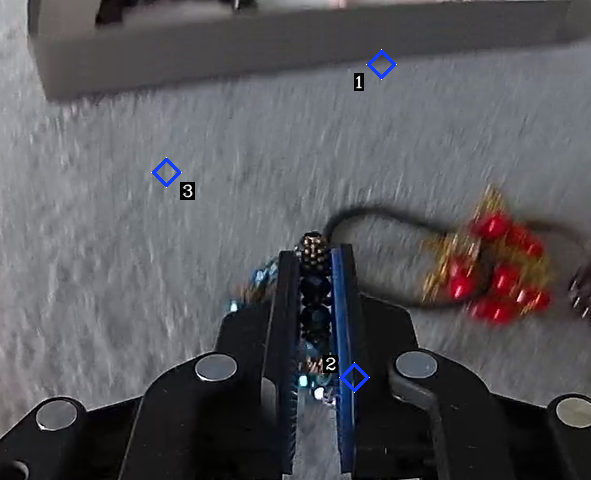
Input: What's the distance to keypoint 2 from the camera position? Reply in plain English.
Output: Estimated at 3.1 inches.
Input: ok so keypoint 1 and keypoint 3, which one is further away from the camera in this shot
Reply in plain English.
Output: Keypoint 1.
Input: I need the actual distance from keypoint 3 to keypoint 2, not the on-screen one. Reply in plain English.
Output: Roughly 5.6 inches in a straight line.
